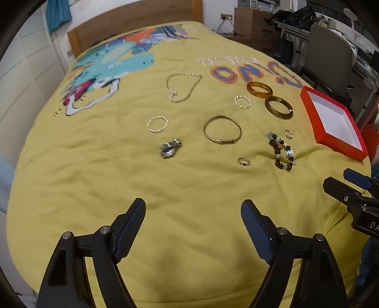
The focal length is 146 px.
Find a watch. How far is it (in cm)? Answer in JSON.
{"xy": [170, 148], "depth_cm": 23.5}
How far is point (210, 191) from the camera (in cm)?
19.4
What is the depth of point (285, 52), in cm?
105.6
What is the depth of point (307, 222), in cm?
15.2
